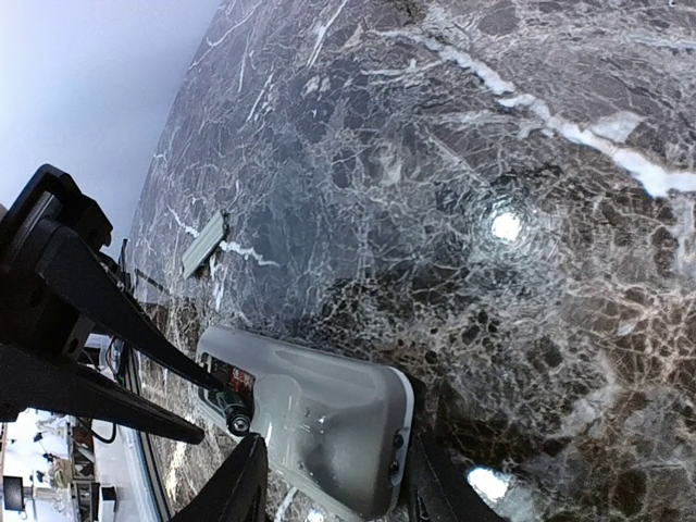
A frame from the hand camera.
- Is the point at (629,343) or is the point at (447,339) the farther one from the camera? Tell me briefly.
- The point at (447,339) lies farther out.
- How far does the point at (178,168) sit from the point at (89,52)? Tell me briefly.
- 14 in or so.
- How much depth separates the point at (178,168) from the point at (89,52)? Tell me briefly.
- Estimated 3 in.
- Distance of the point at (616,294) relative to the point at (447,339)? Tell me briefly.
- approx 2 in
